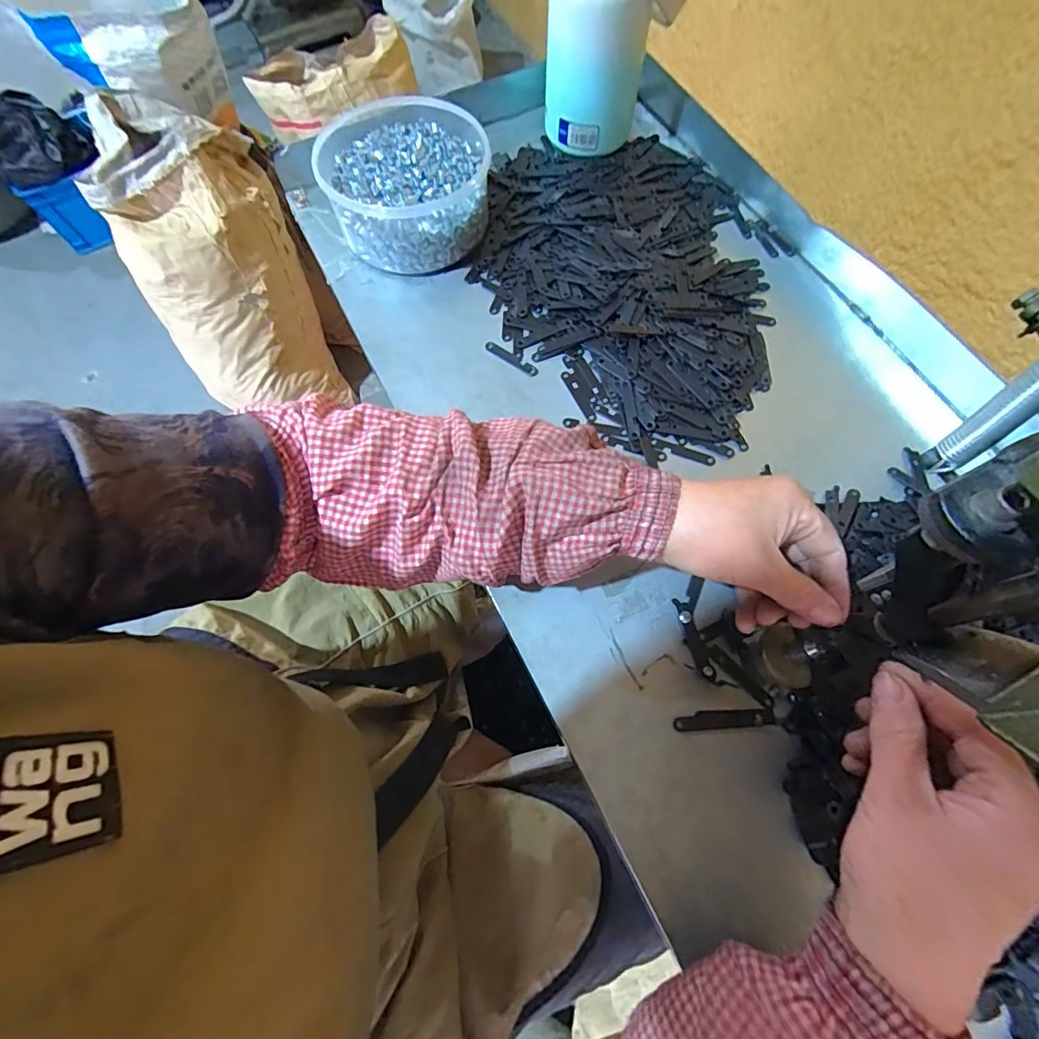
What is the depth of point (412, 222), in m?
0.42
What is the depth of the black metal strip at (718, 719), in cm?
31.2
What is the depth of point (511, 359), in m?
0.42
